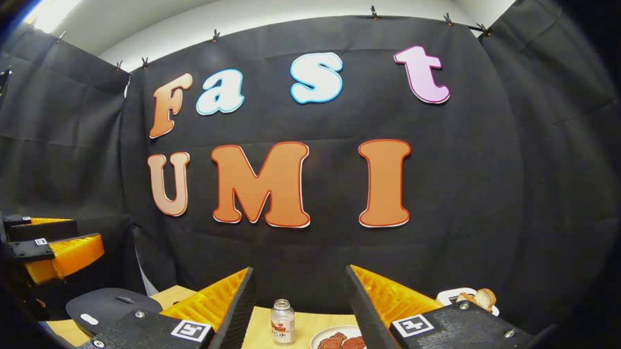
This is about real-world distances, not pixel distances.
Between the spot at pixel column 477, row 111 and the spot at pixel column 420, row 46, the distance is three hundred seventy millimetres.
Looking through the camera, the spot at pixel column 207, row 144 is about seven hundred seventy-four millimetres away.
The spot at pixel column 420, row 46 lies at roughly six hundred eighty-six millimetres from the camera.
